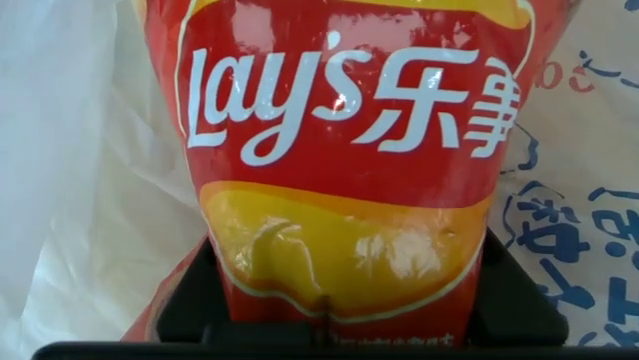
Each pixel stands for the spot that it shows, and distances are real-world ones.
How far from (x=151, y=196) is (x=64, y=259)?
0.199 feet

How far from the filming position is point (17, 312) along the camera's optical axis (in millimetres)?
182

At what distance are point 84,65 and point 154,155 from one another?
10.5cm

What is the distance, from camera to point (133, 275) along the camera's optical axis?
0.556 ft

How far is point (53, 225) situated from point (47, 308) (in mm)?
46

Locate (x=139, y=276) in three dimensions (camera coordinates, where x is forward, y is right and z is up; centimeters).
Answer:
(16.9, -9.2, -4.8)

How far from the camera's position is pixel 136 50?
214 mm

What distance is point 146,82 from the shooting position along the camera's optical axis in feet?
0.668

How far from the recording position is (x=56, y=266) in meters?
0.184

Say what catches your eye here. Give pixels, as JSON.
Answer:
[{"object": "red chip bag", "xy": [339, 150]}, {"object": "shopping bag", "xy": [589, 230]}]

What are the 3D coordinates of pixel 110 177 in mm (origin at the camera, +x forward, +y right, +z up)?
(192, -122, 4)

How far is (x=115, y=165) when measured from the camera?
193 millimetres

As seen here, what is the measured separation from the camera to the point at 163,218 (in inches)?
7.03

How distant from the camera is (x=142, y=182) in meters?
0.186

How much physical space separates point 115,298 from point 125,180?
6.5 cm
